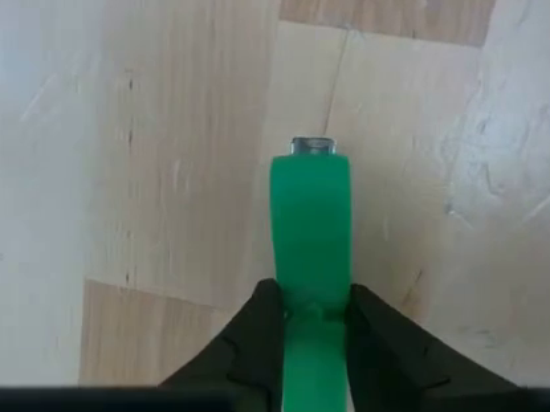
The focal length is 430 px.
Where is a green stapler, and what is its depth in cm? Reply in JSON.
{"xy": [310, 239], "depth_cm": 8.6}
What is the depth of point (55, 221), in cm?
10.7
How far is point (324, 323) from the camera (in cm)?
9.2
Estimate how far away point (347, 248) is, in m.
0.087
